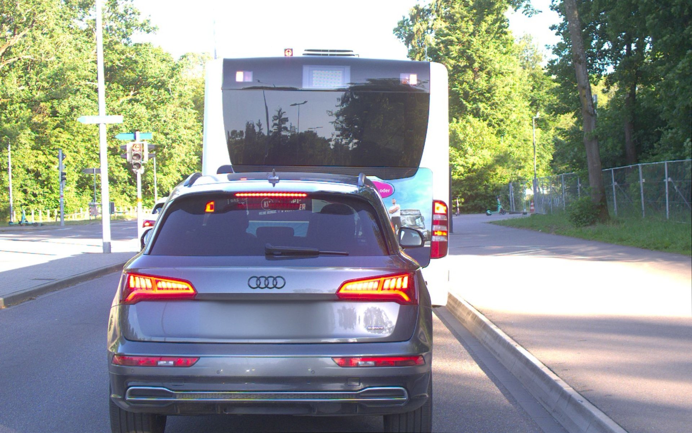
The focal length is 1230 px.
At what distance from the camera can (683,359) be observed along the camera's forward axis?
9.84 m

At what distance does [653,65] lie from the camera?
45.8 metres

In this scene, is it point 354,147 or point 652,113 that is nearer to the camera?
point 354,147

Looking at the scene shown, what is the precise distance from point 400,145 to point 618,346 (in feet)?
9.82

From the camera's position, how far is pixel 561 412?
852cm

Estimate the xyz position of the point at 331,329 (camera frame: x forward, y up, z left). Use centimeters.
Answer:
(661, -63, 7)

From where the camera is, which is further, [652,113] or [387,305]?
[652,113]

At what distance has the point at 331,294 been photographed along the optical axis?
21.6 ft

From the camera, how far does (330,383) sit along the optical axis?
656 centimetres

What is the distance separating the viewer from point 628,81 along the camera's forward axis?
1900 inches

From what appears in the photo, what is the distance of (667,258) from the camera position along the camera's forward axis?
22826 millimetres

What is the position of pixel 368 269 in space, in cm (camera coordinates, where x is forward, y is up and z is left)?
(663, -31, -13)

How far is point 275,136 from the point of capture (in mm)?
12344

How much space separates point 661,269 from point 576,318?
7481 millimetres

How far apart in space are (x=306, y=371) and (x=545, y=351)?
4.51 meters

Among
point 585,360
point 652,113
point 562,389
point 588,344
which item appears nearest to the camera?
point 562,389

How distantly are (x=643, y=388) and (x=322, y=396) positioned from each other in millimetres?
2979

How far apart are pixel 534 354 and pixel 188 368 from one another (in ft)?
15.6

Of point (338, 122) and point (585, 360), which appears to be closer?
point (585, 360)

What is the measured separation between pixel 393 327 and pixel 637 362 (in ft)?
12.6

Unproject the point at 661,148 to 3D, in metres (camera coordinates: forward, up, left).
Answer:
(46.16, 2.34, -11.89)

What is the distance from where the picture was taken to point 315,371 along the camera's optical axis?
21.3ft

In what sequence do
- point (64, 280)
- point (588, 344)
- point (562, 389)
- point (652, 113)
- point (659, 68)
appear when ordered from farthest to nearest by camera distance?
point (652, 113) > point (659, 68) > point (64, 280) > point (588, 344) > point (562, 389)
